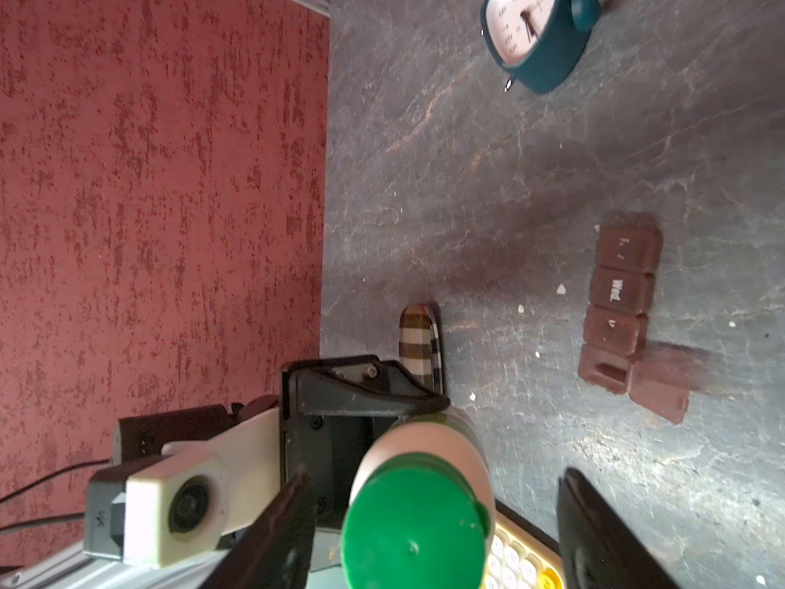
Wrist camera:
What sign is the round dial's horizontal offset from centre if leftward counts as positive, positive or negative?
negative
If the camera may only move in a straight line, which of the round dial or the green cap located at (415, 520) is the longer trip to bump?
the round dial
